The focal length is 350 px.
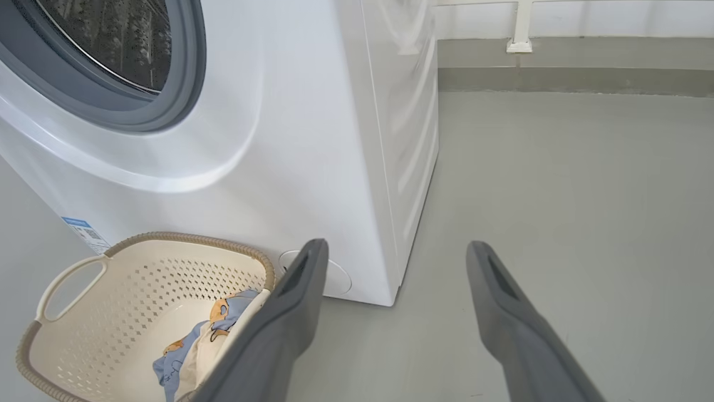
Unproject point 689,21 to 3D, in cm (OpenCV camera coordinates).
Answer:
(83.9, -45.4, 77.3)

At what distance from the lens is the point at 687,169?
0.570 m

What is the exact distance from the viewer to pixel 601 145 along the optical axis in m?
0.663

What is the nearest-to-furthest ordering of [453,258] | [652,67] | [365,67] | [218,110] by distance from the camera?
[365,67], [218,110], [453,258], [652,67]

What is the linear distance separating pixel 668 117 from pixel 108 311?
3.567 feet

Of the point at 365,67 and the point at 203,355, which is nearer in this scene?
the point at 365,67

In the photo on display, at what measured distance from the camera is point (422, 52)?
472 millimetres

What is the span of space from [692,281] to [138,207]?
76.3 centimetres

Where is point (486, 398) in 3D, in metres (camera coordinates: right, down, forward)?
(0.146, 0.224, 0.387)

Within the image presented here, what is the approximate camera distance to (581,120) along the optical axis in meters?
0.731

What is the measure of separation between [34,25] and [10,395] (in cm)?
52.3

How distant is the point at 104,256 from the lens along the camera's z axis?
1.629 feet

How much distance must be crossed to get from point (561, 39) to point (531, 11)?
0.121m

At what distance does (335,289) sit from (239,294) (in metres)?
0.133

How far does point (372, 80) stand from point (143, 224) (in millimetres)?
416

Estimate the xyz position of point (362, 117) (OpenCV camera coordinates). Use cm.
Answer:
(0.5, -7.1, 29.6)

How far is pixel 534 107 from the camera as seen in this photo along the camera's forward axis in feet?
2.640

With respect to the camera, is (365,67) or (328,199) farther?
(328,199)

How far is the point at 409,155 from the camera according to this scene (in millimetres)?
474

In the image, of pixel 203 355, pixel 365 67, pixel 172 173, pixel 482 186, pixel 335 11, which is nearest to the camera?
pixel 335 11

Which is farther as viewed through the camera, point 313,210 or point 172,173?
point 172,173

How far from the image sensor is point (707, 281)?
16.67 inches

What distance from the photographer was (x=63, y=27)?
454 mm
